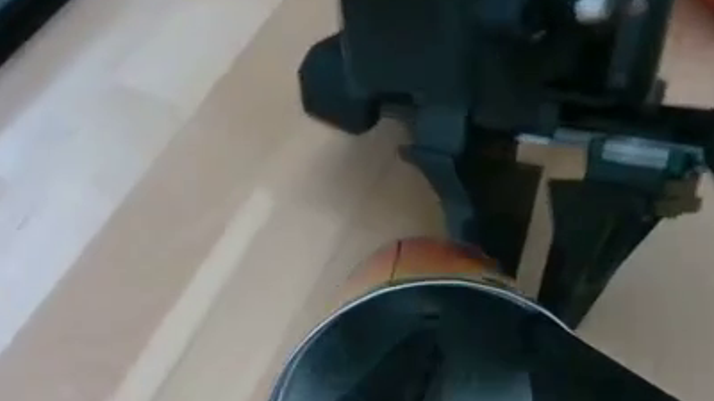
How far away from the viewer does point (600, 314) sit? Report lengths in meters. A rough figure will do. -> ~0.21 meters.
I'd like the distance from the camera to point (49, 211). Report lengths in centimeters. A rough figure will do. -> ~26 centimeters.
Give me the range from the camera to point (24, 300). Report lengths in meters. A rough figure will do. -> ~0.24 meters.
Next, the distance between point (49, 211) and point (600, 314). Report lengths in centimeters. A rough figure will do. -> ~23 centimeters.
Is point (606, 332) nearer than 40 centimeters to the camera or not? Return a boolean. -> True
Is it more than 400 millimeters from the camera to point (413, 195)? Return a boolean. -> False
